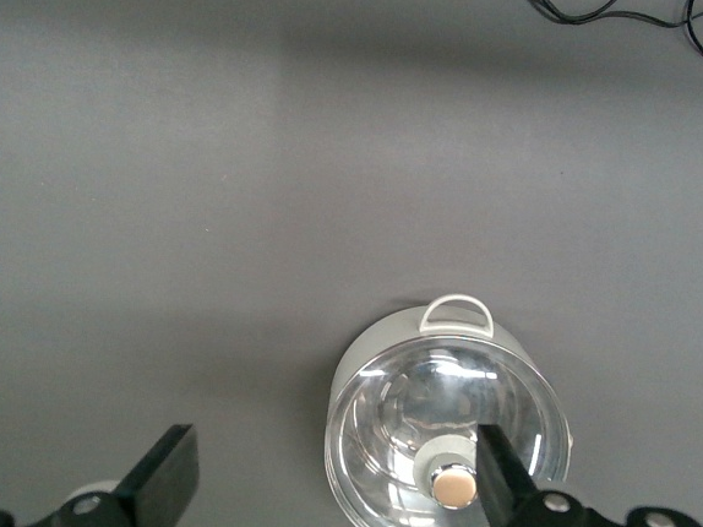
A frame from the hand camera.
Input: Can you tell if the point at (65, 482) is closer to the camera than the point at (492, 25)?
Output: No
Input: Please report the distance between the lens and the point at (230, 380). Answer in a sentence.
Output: The camera sees the point at (230, 380) at a depth of 23.4 inches.
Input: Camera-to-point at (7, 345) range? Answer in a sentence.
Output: From the look of it, the point at (7, 345) is 23.6 inches from the camera.
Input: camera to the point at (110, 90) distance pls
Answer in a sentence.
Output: The picture puts the point at (110, 90) at a depth of 21.8 inches.
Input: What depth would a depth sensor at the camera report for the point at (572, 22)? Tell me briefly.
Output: The camera depth at the point at (572, 22) is 20.7 inches.
